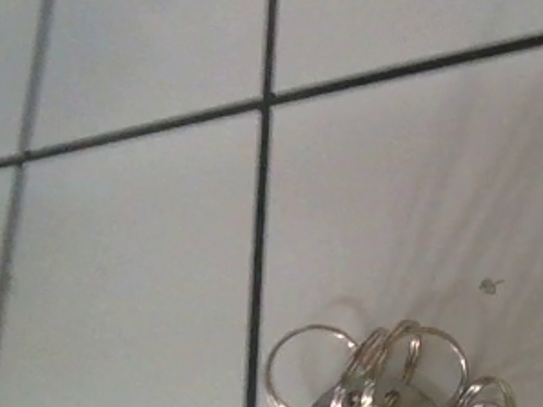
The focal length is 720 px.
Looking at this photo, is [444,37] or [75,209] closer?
[444,37]

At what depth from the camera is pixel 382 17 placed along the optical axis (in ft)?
0.64

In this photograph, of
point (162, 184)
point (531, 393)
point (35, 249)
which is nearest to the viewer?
point (531, 393)

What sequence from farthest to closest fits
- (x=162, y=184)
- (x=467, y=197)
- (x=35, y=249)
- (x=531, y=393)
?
(x=35, y=249), (x=162, y=184), (x=467, y=197), (x=531, y=393)

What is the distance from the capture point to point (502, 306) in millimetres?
152

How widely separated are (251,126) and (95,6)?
9.1 centimetres

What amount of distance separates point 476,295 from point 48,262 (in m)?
0.14

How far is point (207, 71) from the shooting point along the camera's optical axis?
0.22 m

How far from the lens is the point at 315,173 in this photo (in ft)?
0.62

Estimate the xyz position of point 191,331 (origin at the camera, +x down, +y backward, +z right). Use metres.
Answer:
(0.035, -0.198, -0.021)

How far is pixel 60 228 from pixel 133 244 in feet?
0.11

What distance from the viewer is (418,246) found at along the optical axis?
6.59 inches

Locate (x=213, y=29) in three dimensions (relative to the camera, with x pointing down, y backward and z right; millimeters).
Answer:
(-53, -228, -17)

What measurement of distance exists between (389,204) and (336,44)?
51 millimetres

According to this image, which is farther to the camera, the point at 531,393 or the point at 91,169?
the point at 91,169

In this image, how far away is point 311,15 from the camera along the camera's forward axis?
20.8 cm

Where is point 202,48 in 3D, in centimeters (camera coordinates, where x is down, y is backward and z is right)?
(-4.8, -22.8, -2.0)

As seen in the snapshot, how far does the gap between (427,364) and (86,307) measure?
0.11m

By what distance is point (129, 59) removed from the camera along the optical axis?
0.806 ft

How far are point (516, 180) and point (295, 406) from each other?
0.248ft

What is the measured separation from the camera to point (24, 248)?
0.808 feet

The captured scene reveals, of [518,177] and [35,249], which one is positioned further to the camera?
[35,249]

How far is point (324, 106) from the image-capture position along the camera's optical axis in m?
0.20
